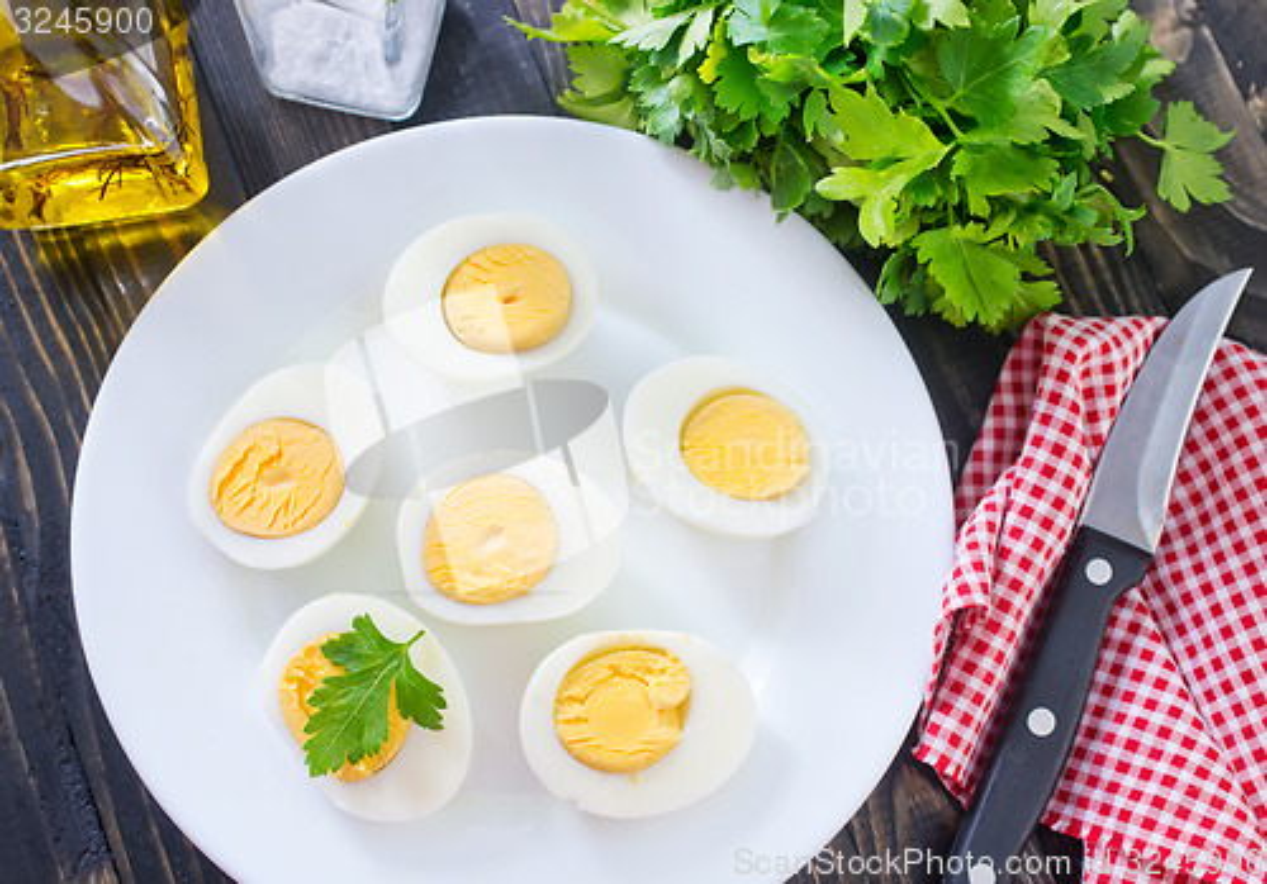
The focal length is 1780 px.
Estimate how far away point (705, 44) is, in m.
0.40
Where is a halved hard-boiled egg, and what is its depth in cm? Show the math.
Location: (637, 723)
Edges: (520, 730), (753, 713)
Apparent size = sqrt((753 - 520)^2 + (730 - 713)^2) = 234 px
True size ≈ 5.6 cm
Depth = focal length * true size / apparent size = 1780 * 5.6 / 234 = 42.6 cm
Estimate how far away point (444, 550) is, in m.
0.43
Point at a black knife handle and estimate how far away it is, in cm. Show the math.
Location: (1045, 707)
Edges: (974, 882), (1113, 538)
Apparent size = sqrt((1113 - 974)^2 + (882 - 538)^2) = 371 px
True size ≈ 9.1 cm
Depth = focal length * true size / apparent size = 1780 * 9.1 / 371 = 43.7 cm
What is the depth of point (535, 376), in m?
0.45
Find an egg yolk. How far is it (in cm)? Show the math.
Location: (300, 707)
Edges: (287, 664), (386, 766)
Apparent size = sqrt((386 - 287)^2 + (766 - 664)^2) = 142 px
True size ≈ 3.3 cm
Depth = focal length * true size / apparent size = 1780 * 3.3 / 142 = 41.4 cm
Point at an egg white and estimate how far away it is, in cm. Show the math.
Location: (677, 768)
Edges: (523, 745), (756, 715)
Apparent size = sqrt((756 - 523)^2 + (745 - 715)^2) = 235 px
True size ≈ 5.6 cm
Depth = focal length * true size / apparent size = 1780 * 5.6 / 235 = 42.4 cm
